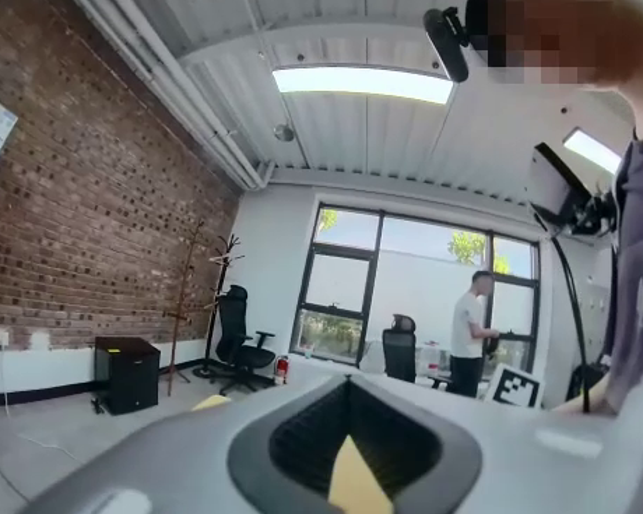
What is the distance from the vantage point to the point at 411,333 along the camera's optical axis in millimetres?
1737

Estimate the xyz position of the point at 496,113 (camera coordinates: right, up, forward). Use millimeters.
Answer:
(1434, 1250, 1233)

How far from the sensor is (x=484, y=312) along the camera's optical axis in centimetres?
220.3

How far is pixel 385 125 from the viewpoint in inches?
71.09

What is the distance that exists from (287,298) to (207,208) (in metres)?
1.466

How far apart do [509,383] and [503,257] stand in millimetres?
3210

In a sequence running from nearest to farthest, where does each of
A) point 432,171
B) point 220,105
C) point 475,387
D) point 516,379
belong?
point 516,379 < point 475,387 < point 220,105 < point 432,171

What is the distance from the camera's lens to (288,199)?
289.1 cm

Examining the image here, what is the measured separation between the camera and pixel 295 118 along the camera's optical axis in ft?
6.464

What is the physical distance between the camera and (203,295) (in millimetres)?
2516

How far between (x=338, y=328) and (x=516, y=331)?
2.463 meters

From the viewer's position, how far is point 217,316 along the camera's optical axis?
2.658 metres

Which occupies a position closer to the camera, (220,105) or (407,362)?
(407,362)

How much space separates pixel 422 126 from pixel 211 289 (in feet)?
10.146

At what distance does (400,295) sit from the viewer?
8.251 feet

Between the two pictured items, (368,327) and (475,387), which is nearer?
(475,387)

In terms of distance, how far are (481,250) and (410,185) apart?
137.0 centimetres

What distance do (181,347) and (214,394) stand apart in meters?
0.755

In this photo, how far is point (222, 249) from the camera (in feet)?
9.184

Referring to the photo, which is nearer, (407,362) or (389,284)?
(407,362)

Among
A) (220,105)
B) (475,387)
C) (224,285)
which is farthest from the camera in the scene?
(224,285)

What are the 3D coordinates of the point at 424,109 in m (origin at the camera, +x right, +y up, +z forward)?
(0.859, 1.305, 1.502)

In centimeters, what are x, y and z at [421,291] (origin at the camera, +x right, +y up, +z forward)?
(127.5, -43.4, 247.8)
